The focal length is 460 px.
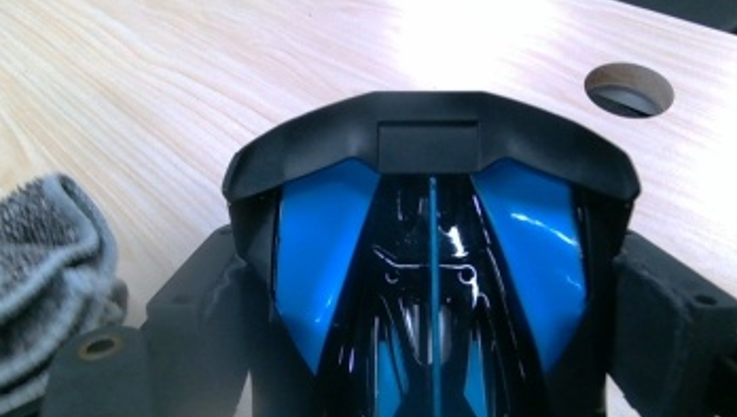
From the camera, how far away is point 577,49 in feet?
0.98

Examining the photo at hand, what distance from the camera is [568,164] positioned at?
0.249 feet

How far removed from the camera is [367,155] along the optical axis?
0.254ft

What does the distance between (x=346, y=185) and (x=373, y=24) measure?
0.29m

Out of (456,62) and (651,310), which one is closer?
(651,310)

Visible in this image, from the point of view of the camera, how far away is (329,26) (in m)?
0.34

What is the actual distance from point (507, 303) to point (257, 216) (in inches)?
1.78

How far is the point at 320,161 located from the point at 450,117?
0.075ft

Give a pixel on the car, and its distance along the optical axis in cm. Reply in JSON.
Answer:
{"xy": [437, 242], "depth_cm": 7.7}

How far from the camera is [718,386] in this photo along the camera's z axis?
0.06 metres

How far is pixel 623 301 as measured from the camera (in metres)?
0.08

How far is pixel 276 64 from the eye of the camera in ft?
1.05

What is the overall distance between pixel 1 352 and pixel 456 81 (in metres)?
0.26

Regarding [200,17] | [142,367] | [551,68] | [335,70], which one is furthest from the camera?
[200,17]

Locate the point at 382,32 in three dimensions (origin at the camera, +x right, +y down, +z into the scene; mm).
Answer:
(10, -125, 330)

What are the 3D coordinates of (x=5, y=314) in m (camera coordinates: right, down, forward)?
(-0.099, 0.029, 0.126)

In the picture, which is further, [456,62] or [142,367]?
[456,62]

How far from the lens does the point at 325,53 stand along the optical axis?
1.055ft
